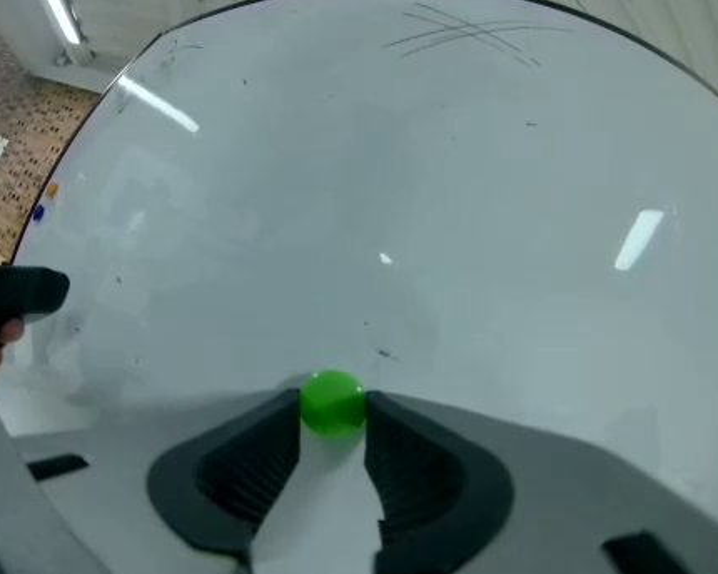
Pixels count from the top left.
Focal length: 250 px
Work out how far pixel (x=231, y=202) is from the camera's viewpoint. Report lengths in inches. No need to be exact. Around 6 inches.
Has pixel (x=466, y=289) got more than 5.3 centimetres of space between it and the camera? Yes.
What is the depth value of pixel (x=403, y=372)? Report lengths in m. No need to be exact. 0.12 metres.
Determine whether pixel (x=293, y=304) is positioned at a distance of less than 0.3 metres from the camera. Yes.
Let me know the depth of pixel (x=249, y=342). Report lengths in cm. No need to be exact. Somewhere near 13 centimetres.
